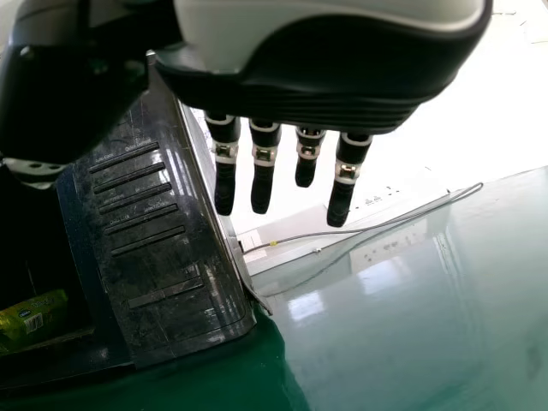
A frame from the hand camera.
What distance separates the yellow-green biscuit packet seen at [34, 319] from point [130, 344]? 20.3 cm.
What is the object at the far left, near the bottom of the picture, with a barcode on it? A yellow-green packet
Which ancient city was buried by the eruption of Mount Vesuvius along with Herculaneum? The Roman city of Pompeii was buried by the eruption.
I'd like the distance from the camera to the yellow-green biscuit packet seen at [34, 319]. 28.3 cm.
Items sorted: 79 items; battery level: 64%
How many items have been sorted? 79 items
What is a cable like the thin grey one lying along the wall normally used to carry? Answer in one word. Electricity
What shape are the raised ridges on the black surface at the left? They are long, narrow, straight bars.
